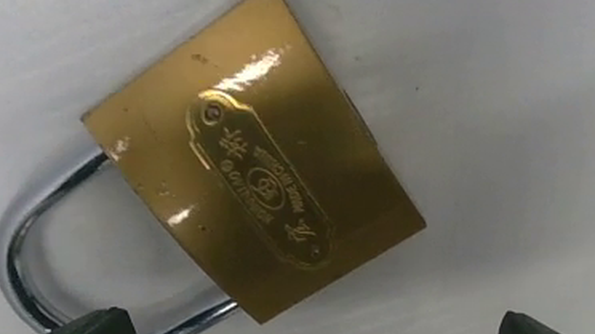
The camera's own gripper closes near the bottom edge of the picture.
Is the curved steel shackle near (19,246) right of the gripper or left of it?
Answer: left
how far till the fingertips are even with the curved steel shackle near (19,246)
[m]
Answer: about 0.018 meters
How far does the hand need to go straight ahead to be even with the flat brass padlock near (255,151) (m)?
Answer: about 0.020 meters
